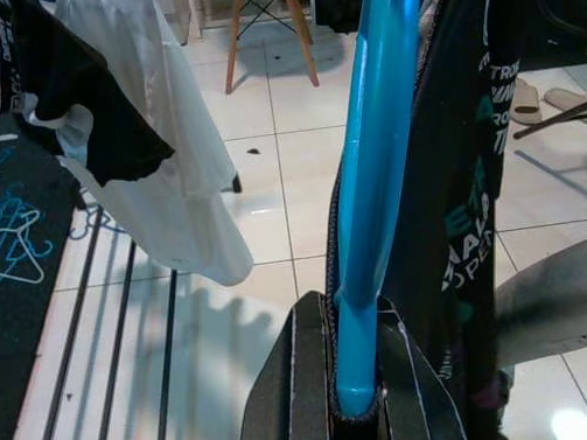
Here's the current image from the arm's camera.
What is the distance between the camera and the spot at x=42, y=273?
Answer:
49 inches
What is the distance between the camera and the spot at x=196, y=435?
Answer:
37 inches
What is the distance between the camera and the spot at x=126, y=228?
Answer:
35 inches
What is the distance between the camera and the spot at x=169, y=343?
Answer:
43 inches
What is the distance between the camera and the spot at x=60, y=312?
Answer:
46 inches
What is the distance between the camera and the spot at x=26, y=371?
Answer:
42 inches
